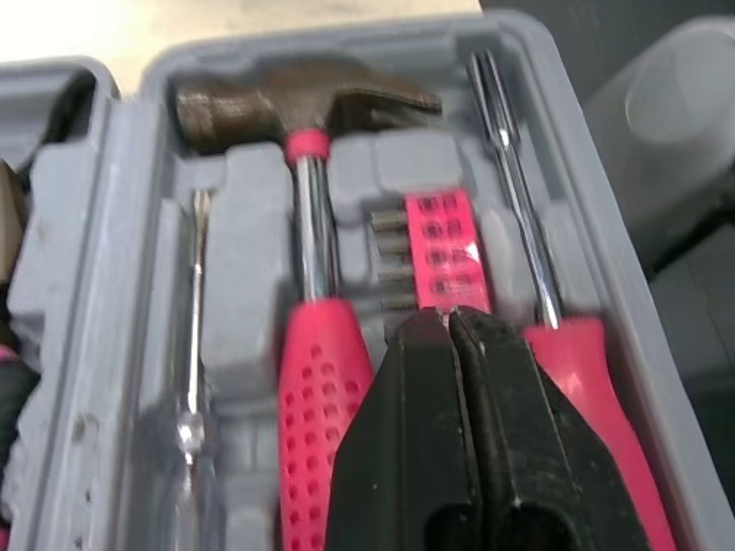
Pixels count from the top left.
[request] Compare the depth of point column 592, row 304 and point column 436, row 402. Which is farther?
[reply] Point column 592, row 304.
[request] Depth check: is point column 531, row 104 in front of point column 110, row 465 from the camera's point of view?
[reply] No.
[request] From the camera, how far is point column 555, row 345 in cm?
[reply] 12.1 cm.
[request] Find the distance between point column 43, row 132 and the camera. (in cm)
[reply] 17.1 cm.
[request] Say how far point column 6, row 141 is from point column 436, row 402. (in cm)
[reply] 16.5 cm.
